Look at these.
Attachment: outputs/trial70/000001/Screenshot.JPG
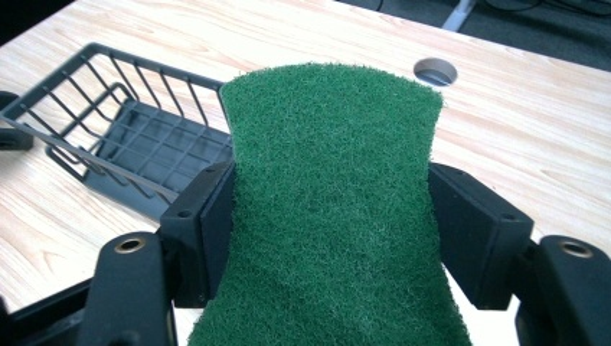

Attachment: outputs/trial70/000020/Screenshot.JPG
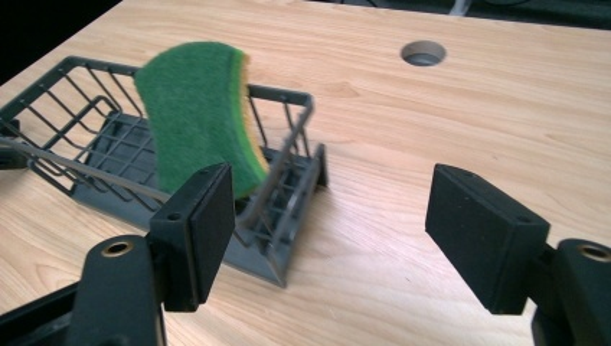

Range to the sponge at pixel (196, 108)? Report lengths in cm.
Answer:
18.8 cm
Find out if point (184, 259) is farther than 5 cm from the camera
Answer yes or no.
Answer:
yes
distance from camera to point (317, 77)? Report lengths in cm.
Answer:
36.1 cm
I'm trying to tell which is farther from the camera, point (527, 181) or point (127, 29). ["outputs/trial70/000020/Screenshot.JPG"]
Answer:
point (127, 29)
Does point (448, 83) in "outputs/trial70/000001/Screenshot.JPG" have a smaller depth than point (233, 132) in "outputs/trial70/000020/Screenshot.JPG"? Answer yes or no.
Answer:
no
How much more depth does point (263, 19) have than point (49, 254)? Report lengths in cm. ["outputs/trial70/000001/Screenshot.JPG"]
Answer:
17.2 cm
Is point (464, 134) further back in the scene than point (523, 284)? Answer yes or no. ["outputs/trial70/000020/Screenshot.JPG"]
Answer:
yes
